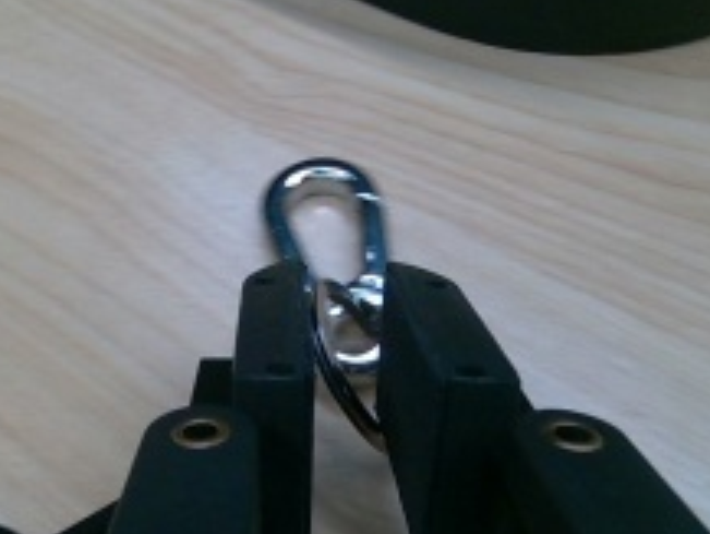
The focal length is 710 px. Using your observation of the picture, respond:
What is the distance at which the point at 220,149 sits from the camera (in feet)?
0.498

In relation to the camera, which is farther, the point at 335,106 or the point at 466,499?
the point at 335,106

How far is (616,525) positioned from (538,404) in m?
0.066

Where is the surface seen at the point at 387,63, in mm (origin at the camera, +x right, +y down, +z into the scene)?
(7, -46, 167)

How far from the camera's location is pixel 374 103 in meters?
0.160

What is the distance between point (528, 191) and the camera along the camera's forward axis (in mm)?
149

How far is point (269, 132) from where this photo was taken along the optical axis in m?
0.155

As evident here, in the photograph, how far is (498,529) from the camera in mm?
77

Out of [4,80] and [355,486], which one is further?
[4,80]

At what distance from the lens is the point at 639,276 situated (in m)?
0.140

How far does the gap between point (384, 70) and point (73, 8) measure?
0.080m

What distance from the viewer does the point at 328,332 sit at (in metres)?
0.113

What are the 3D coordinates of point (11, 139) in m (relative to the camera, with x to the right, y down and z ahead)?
(-0.076, -0.028, 0.151)

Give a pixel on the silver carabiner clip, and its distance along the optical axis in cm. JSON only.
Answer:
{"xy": [335, 244], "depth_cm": 14.0}

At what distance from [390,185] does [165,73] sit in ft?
0.196

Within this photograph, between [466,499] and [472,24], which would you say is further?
[472,24]

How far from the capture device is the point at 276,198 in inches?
5.64
